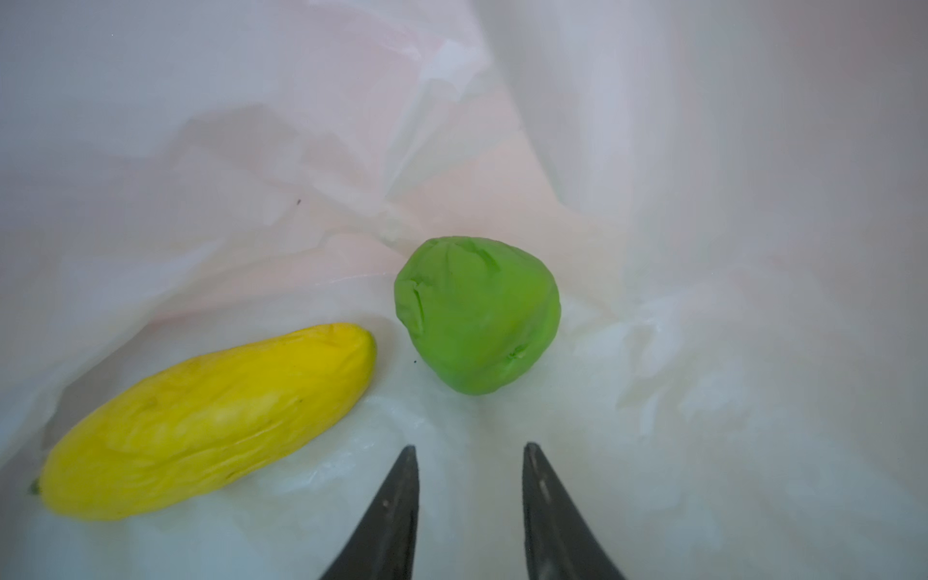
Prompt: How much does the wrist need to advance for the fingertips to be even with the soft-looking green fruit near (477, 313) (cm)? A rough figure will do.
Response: 6 cm in the pointing direction.

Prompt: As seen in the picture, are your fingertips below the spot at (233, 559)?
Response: No.

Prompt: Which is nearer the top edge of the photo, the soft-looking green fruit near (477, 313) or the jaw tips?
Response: The soft-looking green fruit near (477, 313) is nearer the top of the photo than the jaw tips.

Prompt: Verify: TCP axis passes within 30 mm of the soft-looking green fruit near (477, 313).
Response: Yes.

